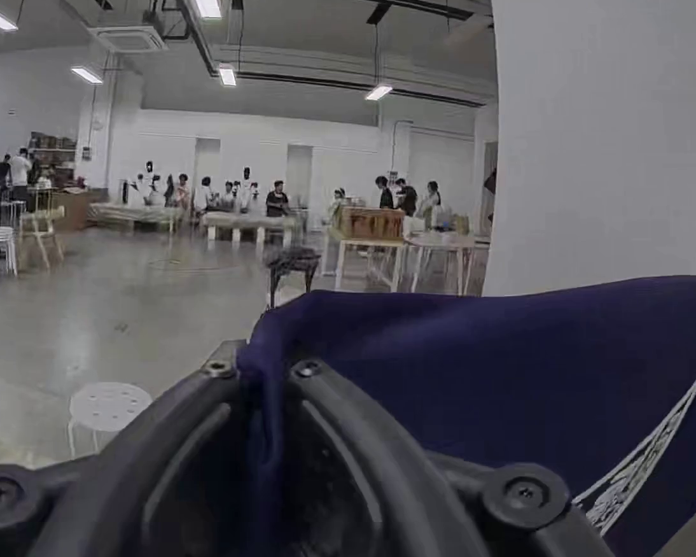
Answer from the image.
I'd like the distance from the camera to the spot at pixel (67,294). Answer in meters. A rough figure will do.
~2.8 meters.
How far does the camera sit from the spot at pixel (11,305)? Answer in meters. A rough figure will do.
~2.2 meters.
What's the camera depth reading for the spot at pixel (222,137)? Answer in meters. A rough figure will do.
~6.4 meters.
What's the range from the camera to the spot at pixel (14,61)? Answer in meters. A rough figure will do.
~4.5 meters.
